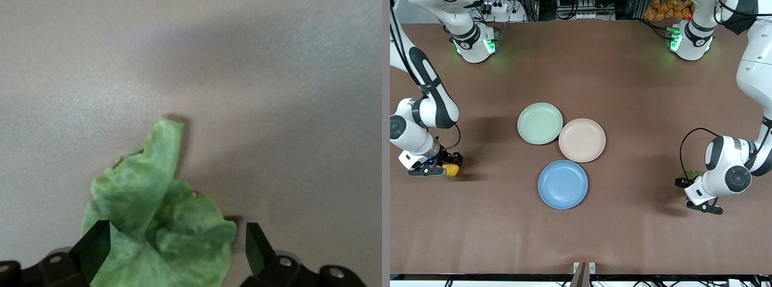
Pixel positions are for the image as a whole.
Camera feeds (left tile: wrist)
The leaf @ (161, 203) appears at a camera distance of 14.7 centimeters.
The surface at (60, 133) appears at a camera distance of 14.1 centimeters.
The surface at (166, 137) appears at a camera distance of 12.9 centimeters.
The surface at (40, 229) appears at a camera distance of 16.0 centimeters.
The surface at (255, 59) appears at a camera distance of 12.7 centimeters.
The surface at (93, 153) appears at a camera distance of 14.4 centimeters.
